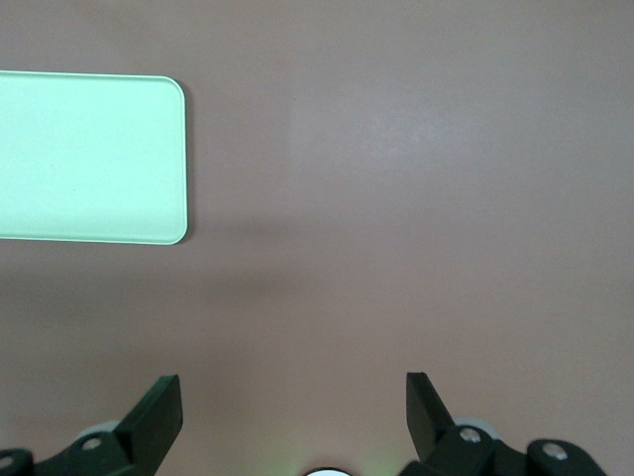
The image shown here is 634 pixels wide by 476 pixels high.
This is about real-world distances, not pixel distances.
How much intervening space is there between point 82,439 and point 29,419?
821 millimetres

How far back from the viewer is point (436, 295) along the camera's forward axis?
0.651 metres

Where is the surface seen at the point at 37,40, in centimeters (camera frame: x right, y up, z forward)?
(-43.8, 31.0, 59.1)

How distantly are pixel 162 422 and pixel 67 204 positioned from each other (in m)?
0.631

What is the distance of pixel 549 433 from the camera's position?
0.693 metres

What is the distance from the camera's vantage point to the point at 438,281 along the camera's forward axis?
25.46 inches

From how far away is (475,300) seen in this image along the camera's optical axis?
651 mm

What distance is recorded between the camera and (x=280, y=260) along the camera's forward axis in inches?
25.43

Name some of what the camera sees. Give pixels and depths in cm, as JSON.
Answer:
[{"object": "rectangular light green tray", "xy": [89, 157], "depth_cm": 61.8}]

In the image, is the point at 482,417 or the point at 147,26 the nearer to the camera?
the point at 147,26

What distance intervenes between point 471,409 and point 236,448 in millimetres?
439

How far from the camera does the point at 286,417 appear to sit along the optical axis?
2.292ft

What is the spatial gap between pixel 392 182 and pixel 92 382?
25.33 inches

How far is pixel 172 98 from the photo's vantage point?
0.600 m

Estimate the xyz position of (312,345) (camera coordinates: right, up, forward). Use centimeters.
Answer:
(-1.2, -18.6, 67.2)

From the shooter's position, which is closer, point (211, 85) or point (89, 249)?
point (211, 85)

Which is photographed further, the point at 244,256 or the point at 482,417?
the point at 482,417

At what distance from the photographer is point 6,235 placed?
0.642 m
